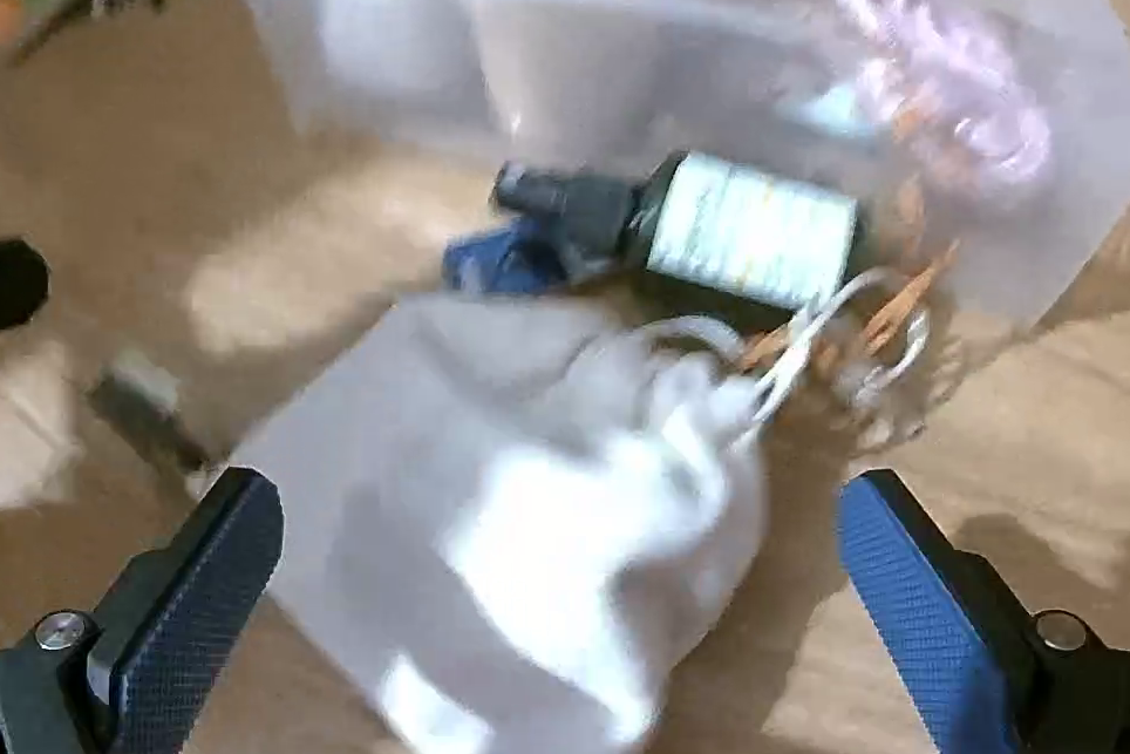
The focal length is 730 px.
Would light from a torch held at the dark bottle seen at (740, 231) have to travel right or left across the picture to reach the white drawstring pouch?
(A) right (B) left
B
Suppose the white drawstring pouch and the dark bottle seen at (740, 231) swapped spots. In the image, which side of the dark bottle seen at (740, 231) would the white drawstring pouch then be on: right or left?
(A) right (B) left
A
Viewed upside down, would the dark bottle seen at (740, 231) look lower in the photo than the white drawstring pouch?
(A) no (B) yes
B
